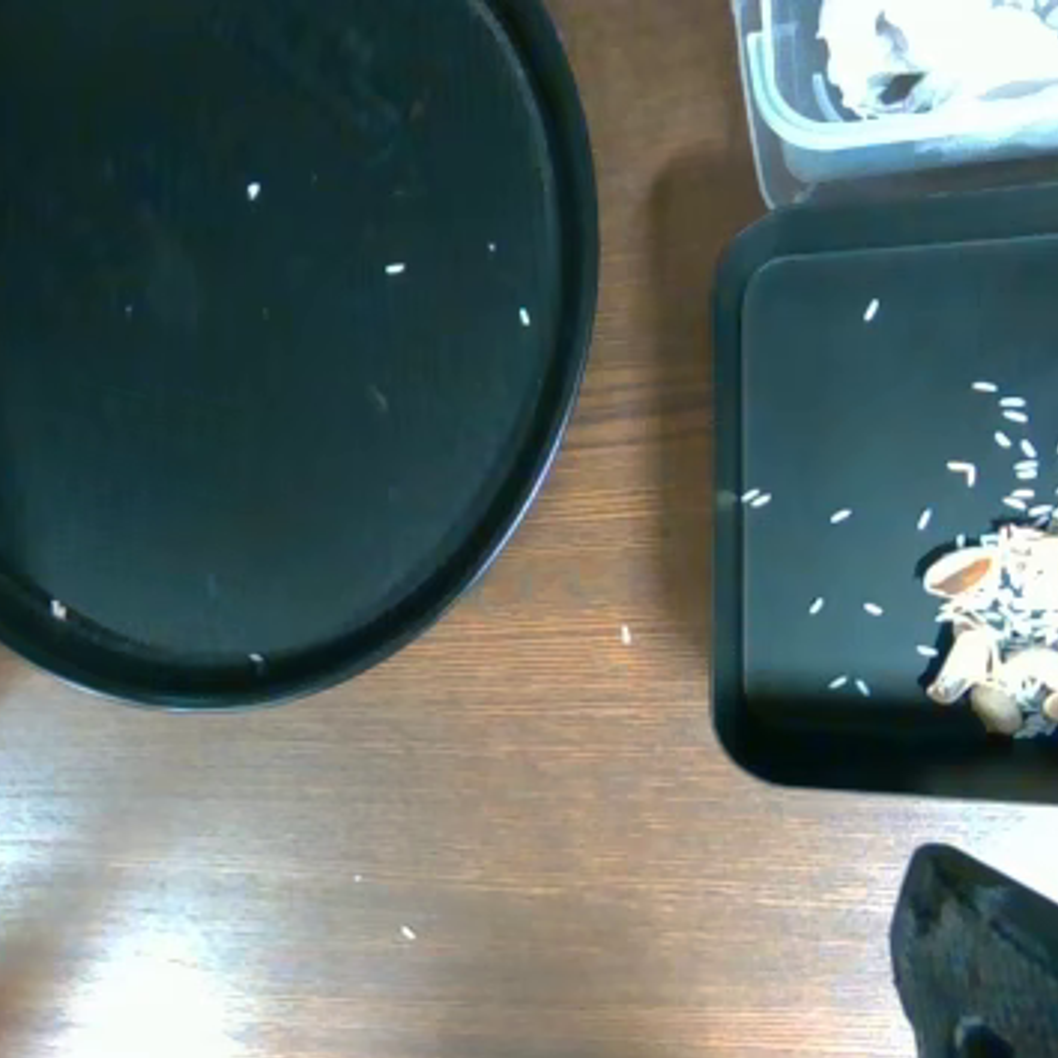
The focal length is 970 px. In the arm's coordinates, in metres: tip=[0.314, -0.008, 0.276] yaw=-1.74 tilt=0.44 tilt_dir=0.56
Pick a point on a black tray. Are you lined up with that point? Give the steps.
Black tray: pixel (850, 413)
Where the gripper would land: (658, 553)
Gap right in the picture ≈ 0.064 m
Gap up in the picture ≈ 0.053 m
Picture right, in the arm's axes = (cos(yaw), sin(yaw)) = (cos(-1.74), sin(-1.74)) = (-0.168, -0.986)
Picture up, in the arm's axes = (-sin(yaw), cos(yaw)) = (0.986, -0.168)
Move = gap right × picture right + gap up × picture up = 0.064 × (-0.168, -0.986) + 0.053 × (0.986, -0.168) = (0.042, -0.072) m
New position = tip + move = (0.314, -0.008) + (0.042, -0.072) = (0.356, -0.080) m
Distance to move = √(0.042² + (-0.072)²) = 0.083 m
Lined up (within 0.02 m)? 0.083 ≥ 0.02, so no
